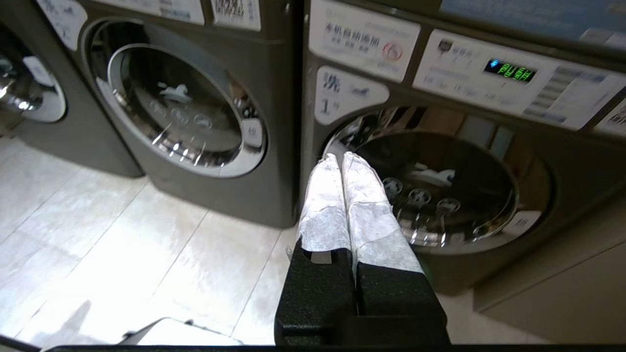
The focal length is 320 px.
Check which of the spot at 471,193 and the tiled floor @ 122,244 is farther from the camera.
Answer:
The tiled floor @ 122,244 is farther.
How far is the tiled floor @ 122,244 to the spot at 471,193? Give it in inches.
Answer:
Just about 50.1 inches.
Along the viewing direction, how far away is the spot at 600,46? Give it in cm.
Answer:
About 42.5 centimeters.
